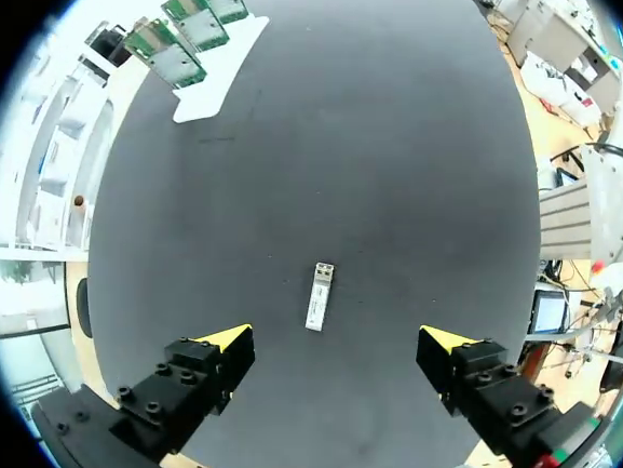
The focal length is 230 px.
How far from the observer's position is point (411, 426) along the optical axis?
153 mm

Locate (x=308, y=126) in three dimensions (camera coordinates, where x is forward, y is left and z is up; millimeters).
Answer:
(211, 5, 108)

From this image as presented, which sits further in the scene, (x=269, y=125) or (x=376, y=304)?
(x=269, y=125)

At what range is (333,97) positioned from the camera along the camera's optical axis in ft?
0.69

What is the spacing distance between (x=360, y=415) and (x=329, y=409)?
0.03 metres

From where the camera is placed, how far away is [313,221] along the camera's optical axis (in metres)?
0.20

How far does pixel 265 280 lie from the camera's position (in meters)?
0.20

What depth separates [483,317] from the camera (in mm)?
156

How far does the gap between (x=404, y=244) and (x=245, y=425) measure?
265mm

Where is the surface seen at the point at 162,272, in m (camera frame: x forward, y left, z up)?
(0.226, 0.179, -0.043)

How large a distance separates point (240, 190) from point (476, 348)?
22.2 cm

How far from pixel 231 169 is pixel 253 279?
115mm

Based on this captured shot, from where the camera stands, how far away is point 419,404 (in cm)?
15.6

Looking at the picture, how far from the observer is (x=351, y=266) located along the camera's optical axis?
18.7 cm

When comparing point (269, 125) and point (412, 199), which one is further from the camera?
point (269, 125)

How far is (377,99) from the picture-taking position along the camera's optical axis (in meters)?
0.20

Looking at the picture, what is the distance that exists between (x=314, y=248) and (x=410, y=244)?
0.08 m

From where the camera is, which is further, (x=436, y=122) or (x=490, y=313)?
(x=436, y=122)

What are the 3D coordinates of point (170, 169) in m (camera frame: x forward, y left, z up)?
(0.242, 0.183, 0.084)

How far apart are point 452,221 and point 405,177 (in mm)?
58

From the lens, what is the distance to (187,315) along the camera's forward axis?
8.40 inches
